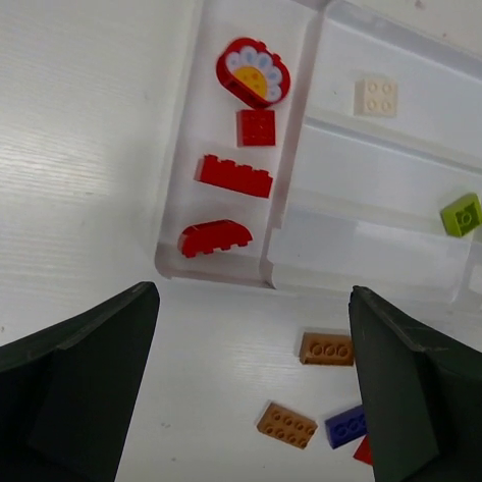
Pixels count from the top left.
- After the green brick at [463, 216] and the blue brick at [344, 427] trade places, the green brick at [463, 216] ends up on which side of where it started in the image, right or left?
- left
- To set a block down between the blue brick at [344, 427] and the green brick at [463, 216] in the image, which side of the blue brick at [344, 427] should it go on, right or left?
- right
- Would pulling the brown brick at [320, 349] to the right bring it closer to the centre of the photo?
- no
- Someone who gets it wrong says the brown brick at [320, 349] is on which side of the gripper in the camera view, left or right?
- left
